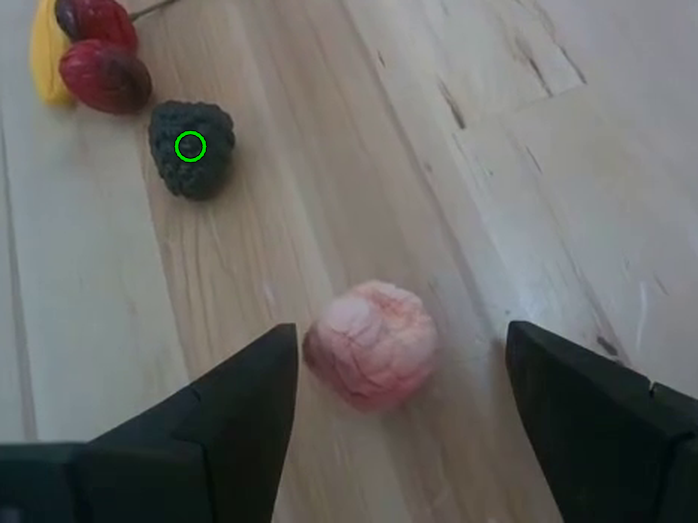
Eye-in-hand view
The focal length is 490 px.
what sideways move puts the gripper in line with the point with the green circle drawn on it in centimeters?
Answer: left: 5.5
